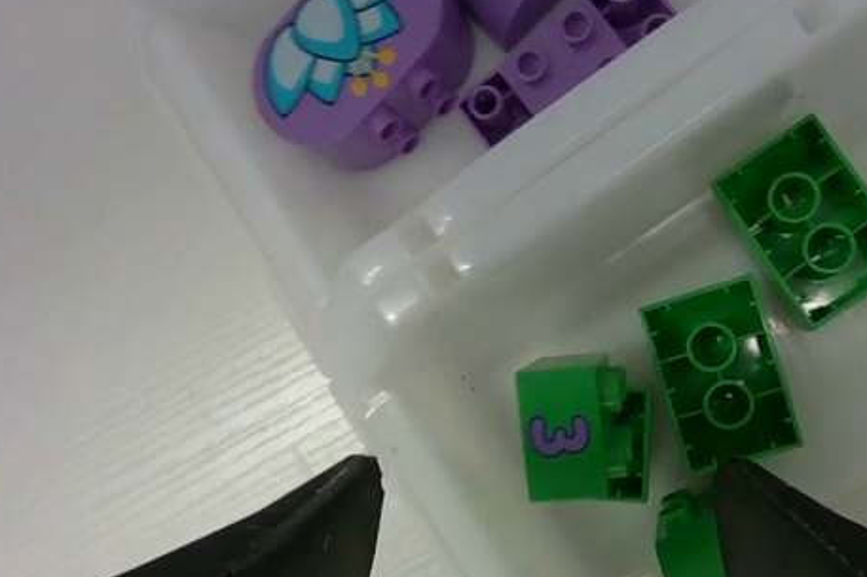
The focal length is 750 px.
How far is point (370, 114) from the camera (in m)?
0.20
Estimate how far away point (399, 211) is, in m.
0.23
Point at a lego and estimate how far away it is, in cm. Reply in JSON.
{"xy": [797, 202], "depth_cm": 20.0}
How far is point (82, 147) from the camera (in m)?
0.26
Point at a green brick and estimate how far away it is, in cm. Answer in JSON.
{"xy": [585, 424], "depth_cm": 19.0}
